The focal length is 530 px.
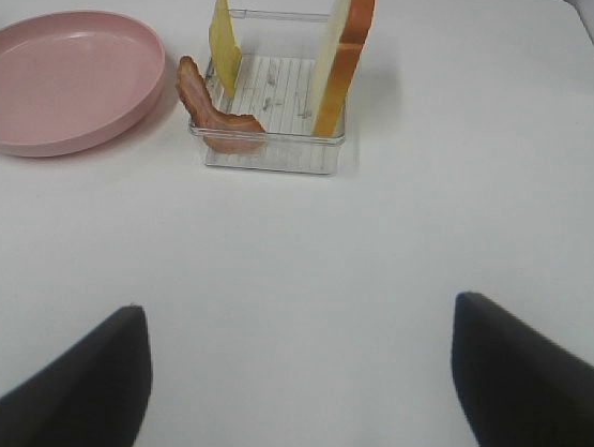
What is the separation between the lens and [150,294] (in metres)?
0.399

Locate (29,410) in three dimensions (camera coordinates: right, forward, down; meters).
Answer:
(-0.038, 0.078, 0.026)

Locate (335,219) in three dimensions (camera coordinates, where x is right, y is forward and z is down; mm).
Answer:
(32, 446, -4)

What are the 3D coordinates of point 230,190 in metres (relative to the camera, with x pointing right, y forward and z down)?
(-0.058, 0.463, -0.029)

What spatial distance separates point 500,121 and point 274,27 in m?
0.250

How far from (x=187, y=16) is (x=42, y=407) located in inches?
24.25

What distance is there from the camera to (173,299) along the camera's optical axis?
1.303 feet

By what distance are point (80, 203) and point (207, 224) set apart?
0.110m

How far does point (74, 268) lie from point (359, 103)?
0.306 m

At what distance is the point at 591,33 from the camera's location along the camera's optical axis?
61.6 cm

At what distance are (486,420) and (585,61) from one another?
0.593 meters

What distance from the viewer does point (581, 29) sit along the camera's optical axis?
0.623m

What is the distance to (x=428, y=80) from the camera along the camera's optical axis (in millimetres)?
560

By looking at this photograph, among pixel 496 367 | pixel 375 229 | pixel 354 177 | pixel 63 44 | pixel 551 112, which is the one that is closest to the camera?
pixel 496 367

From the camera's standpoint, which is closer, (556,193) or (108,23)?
(556,193)

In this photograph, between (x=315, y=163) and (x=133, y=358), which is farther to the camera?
(x=315, y=163)

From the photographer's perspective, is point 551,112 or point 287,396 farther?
point 551,112

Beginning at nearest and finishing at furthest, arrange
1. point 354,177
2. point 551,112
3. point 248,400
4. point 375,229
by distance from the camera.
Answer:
point 248,400
point 375,229
point 354,177
point 551,112

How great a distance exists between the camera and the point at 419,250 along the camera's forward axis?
16.86 inches

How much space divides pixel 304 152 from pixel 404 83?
17.0 centimetres

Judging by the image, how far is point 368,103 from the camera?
53.7cm

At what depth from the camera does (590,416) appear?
0.073 m

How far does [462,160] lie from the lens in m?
0.490
